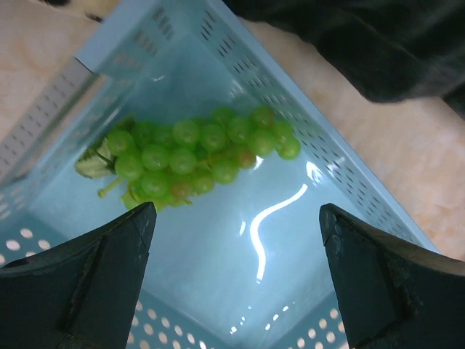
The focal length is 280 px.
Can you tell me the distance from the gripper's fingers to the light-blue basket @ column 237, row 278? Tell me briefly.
Roughly 0.142 m.

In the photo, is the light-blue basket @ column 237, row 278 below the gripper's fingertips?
Yes.

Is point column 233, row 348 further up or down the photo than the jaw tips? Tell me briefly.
Point column 233, row 348 is further down in the photo.

